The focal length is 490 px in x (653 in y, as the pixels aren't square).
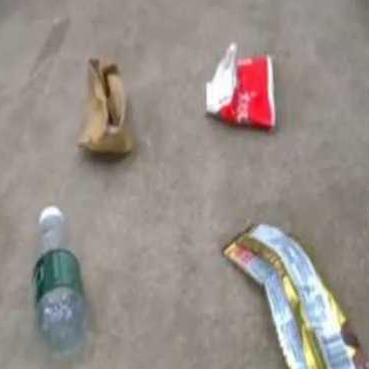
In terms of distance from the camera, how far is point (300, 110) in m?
0.764

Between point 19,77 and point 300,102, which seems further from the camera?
point 19,77

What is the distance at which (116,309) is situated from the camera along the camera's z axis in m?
0.577

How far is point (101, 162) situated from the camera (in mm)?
765

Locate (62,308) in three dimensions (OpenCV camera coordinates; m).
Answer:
(-0.133, 0.101, 0.520)

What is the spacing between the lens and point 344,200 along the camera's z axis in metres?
0.634

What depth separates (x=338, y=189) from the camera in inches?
25.50

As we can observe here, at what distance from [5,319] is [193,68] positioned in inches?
18.95

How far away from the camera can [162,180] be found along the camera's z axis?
0.713m

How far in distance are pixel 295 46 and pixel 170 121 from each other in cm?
25.2

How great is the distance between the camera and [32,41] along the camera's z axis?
1107 millimetres

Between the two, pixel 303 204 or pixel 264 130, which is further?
pixel 264 130

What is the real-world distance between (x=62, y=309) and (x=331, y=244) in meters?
0.315

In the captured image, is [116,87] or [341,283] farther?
[116,87]

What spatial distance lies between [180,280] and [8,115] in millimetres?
500

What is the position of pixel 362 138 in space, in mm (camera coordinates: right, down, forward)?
(238, -46, 699)

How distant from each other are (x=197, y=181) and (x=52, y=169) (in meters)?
0.243

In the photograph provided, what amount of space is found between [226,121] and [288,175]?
0.456 feet

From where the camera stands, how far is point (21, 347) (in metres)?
0.563

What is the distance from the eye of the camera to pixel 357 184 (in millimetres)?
648

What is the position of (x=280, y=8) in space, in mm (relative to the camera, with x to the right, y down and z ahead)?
(184, -258, 985)

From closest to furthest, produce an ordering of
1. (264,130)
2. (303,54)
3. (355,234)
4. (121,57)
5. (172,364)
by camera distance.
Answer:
1. (172,364)
2. (355,234)
3. (264,130)
4. (303,54)
5. (121,57)

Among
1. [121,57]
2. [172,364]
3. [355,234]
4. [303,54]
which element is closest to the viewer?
[172,364]
